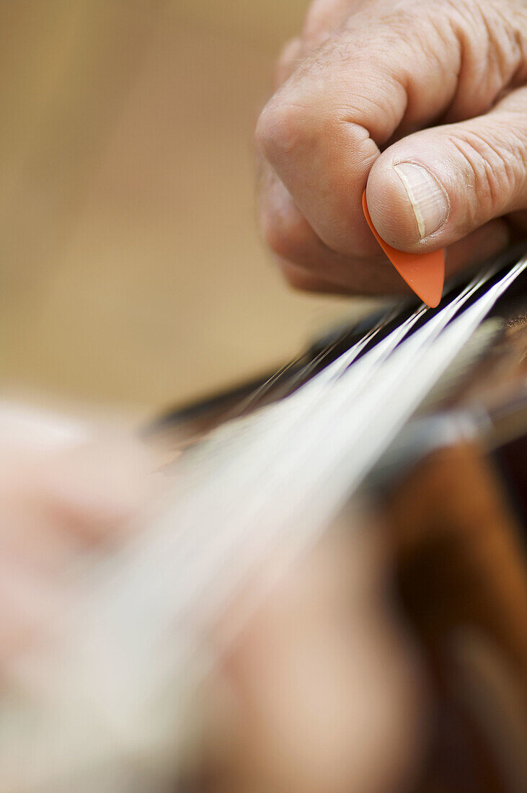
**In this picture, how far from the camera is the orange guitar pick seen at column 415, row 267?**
197 millimeters

